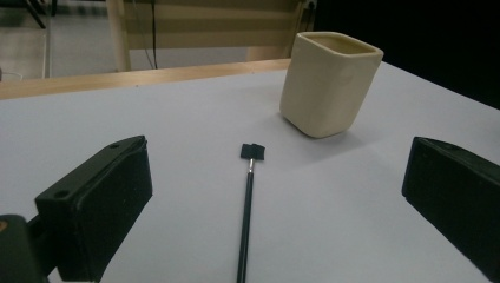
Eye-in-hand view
Q1. How wide is the cup where the fingers would close on it (inches)? Round it.
A1. 4

Q2. Give an estimate of the overall length of the cup. (Unit: inches) Round it.
A2. 5

Q3. What's the distance from my viewpoint to the cup (inches)? Round it.
A3. 10

Q4. What distance separates the brush handle at (245, 228) from the cup at (335, 61) (inches)? Round it.
A4. 7

Q5. the depth at the brush handle (inches)? Round it.
A5. 8

